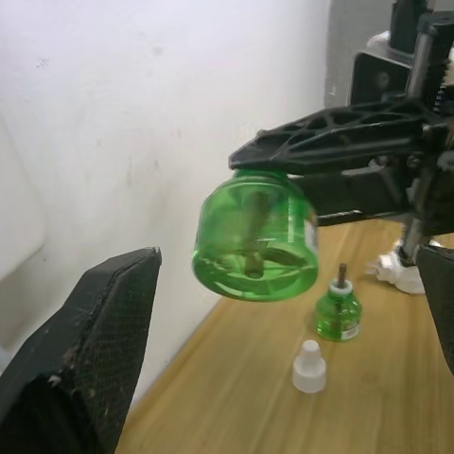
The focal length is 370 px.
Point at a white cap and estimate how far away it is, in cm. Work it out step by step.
Position in the image: (307, 367)
Opposite edges: (309, 340), (309, 392)
Size in pixels = 392 − 340 = 52 px
Real size ≈ 4.1 cm
Depth = focal length × real size / size in pixels = 370 × 4.1 / 52 = 29.2 cm
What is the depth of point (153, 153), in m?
0.269
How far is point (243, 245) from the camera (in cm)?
12.1
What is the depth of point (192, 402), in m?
0.279
